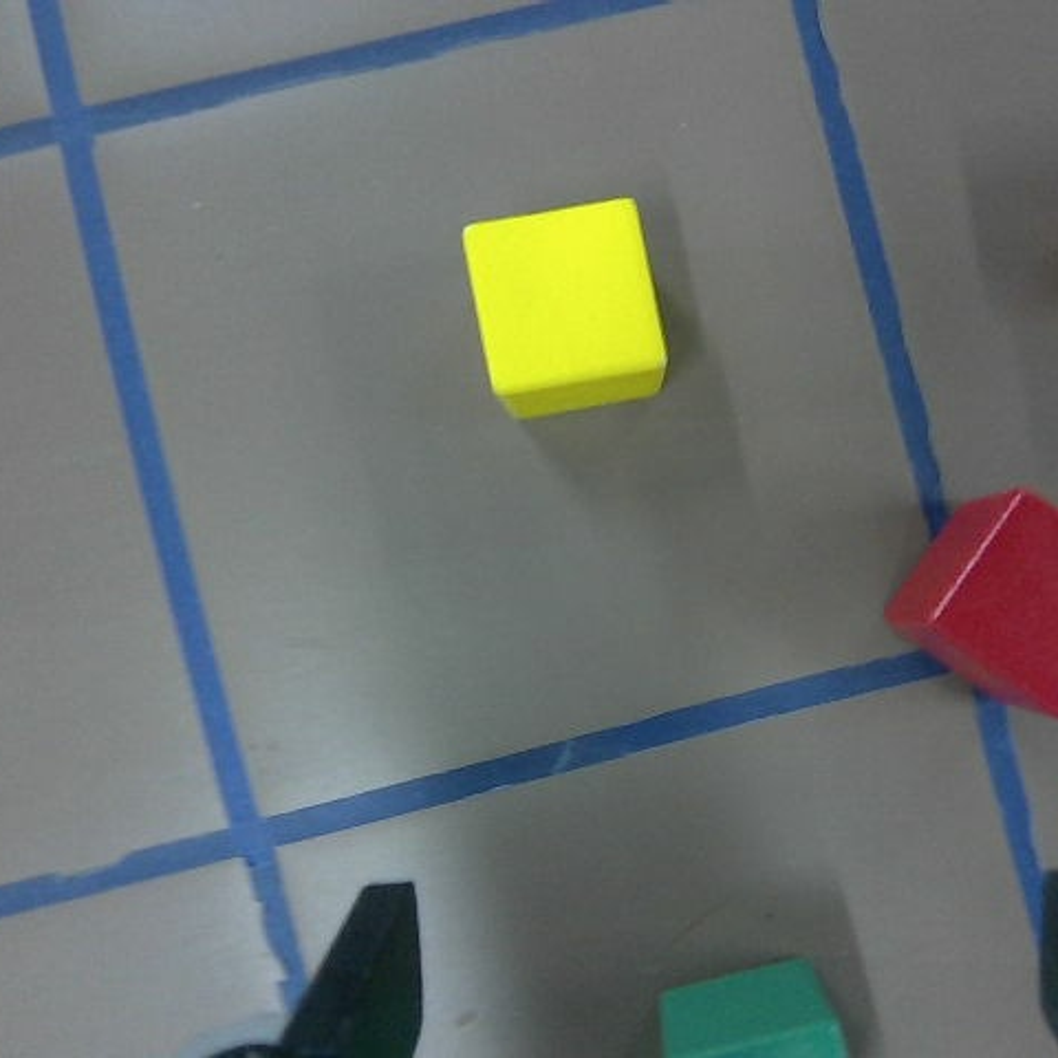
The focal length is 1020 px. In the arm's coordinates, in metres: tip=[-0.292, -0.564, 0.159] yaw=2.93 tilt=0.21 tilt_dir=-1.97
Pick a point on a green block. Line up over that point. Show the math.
Green block: at (772, 1012)
Spot straight below the gripper: (666, 760)
Offset right in the image ≈ 0.028 m
Offset up in the image ≈ -0.067 m
Image right, in the arm's axes = (cos(yaw), sin(yaw)) = (cos(2.93), sin(2.93)) = (-0.978, 0.210)
Image up, in the arm's axes = (-sin(yaw), cos(yaw)) = (-0.210, -0.978)
Move = offset right × image right + offset up × image up = 0.028 × (-0.978, 0.210) + (-0.067) × (-0.210, -0.978) = (-0.013, 0.071) m
New position = tip + move = (-0.292, -0.564) + (-0.013, 0.071) = (-0.305, -0.493) m
Length of the move = √((-0.013)² + 0.071²) = 0.072 m
Lined up before the move (within 0.02 m)? 0.072 ≥ 0.02, so no
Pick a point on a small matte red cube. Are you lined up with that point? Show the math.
Small matte red cube: at (1017, 600)
Spot straight below the gripper: (666, 760)
Offset right in the image ≈ 0.096 m
Offset up in the image ≈ 0.049 m
Image right, in the arm's axes = (cos(yaw), sin(yaw)) = (cos(2.93), sin(2.93)) = (-0.978, 0.210)
Image up, in the arm's axes = (-sin(yaw), cos(yaw)) = (-0.210, -0.978)
Move = offset right × image right + offset up × image up = 0.096 × (-0.978, 0.210) + 0.049 × (-0.210, -0.978) = (-0.104, -0.028) m
New position = tip + move = (-0.292, -0.564) + (-0.104, -0.028) = (-0.396, -0.592) m
Length of the move = √((-0.104)² + (-0.028)²) = 0.108 m
Lined up (within 0.02 m)? 0.108 ≥ 0.02, so no
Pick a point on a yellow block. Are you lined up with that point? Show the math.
Yellow block: at (560, 276)
Spot straight below the gripper: (666, 760)
Offset right in the image ≈ -0.029 m
Offset up in the image ≈ 0.140 m
Image right, in the arm's axes = (cos(yaw), sin(yaw)) = (cos(2.93), sin(2.93)) = (-0.978, 0.210)
Image up, in the arm's axes = (-sin(yaw), cos(yaw)) = (-0.210, -0.978)
Move = offset right × image right + offset up × image up = -0.029 × (-0.978, 0.210) + 0.140 × (-0.210, -0.978) = (-0.001, -0.143) m
New position = tip + move = (-0.292, -0.564) + (-0.001, -0.143) = (-0.293, -0.707) m
Length of the move = √((-0.001)² + (-0.143)²) = 0.143 m
Lined up (within 0.02 m)? 0.143 ≥ 0.02, so no
